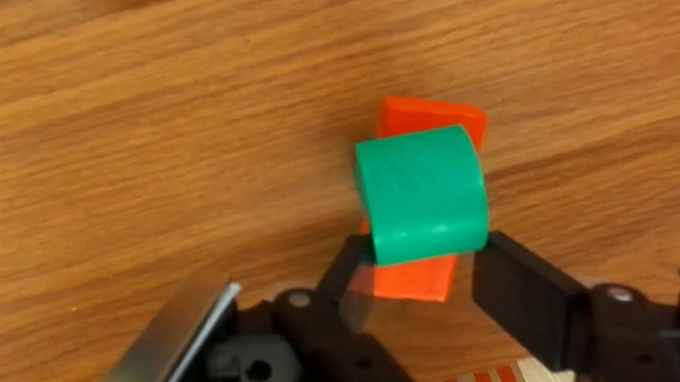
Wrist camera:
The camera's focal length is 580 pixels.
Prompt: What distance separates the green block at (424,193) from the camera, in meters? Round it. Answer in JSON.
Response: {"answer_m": 0.15}

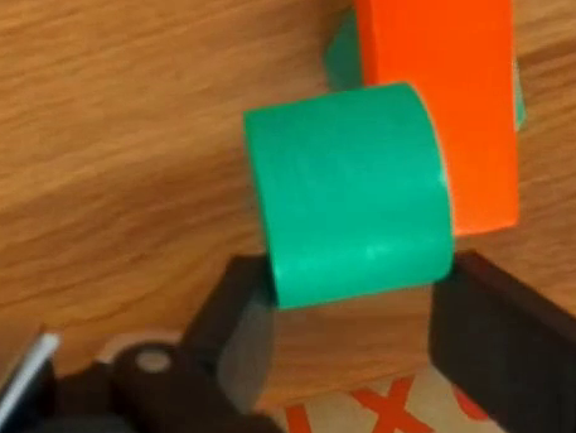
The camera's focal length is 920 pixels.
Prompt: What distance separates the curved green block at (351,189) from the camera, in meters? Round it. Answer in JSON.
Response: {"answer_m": 0.15}

